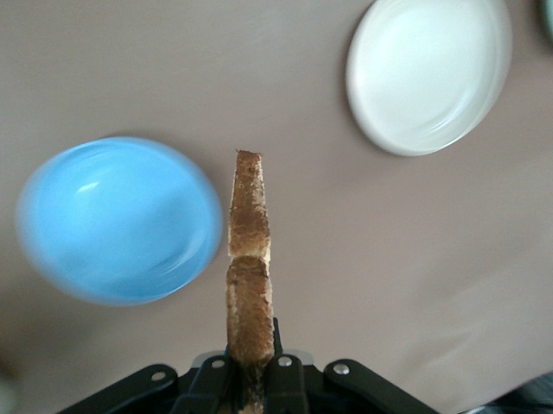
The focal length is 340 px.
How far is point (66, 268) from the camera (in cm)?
38.3
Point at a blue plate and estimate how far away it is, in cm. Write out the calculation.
Pixel: (119, 217)
Edges: (17, 221), (221, 221)
Size in the image = 221 - 17 = 204 px
True size ≈ 22.7 cm
Distance = focal length · true size / size in the image = 340 · 22.7 / 204 = 37.8 cm
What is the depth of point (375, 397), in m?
0.10
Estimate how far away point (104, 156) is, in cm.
35.8
